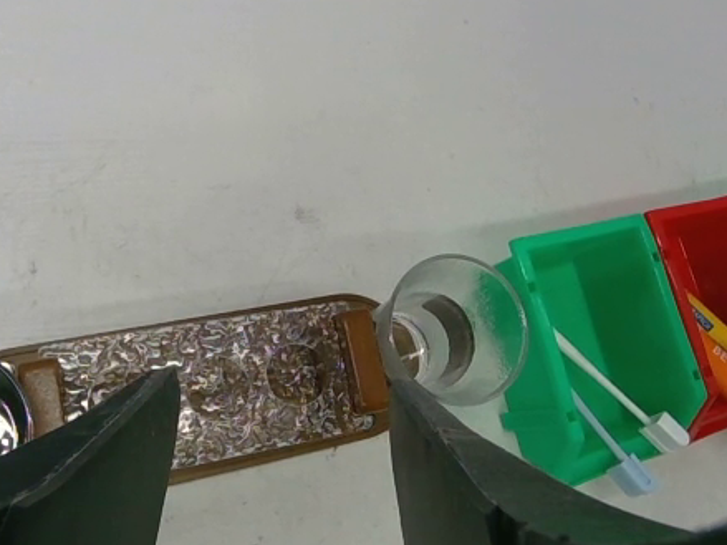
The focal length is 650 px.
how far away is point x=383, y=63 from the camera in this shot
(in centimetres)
55.0 cm
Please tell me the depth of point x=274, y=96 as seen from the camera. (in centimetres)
50.7 cm
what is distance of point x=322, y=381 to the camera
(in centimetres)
36.1 cm
